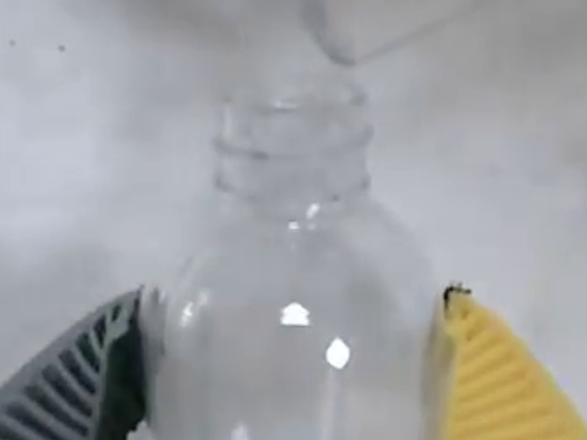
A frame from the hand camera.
**Question:** Range to point <235, 30> (centimeters)?
**Answer:** 13.0

**Question:** Range to point <187, 106> (centimeters)?
**Answer:** 13.5

**Question:** Range to point <510, 32> (centimeters)?
**Answer:** 12.7

**Question:** Range to point <53, 62> (centimeters)?
**Answer:** 13.4

**Question:** Range to point <445, 69> (centimeters)?
**Answer:** 12.9

**Question:** Range to point <175, 340> (centimeters)?
**Answer:** 12.4

